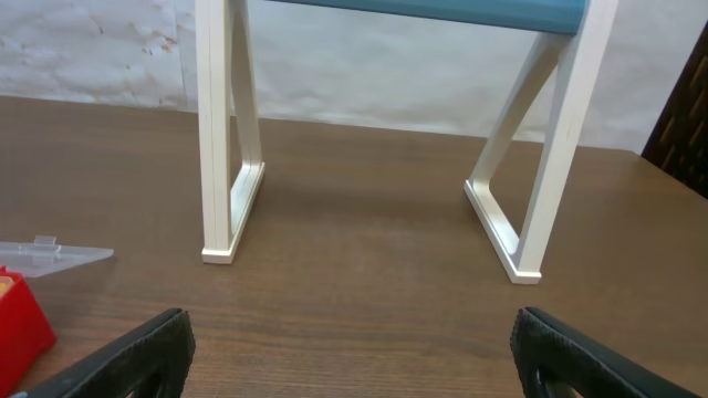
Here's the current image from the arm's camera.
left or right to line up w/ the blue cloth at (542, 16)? right
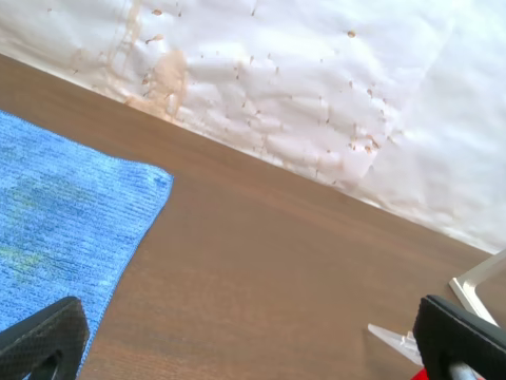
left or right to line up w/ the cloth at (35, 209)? left
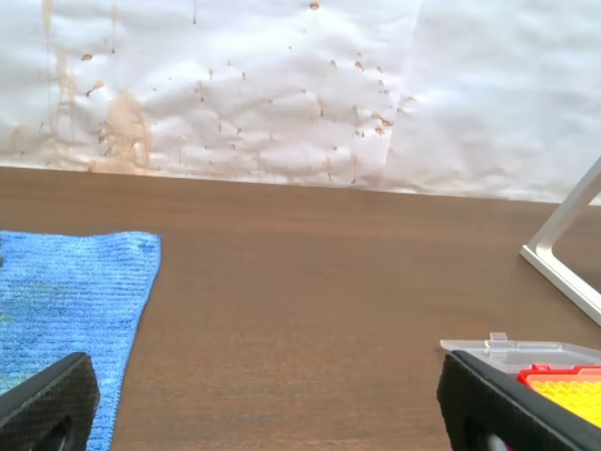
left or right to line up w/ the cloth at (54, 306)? left
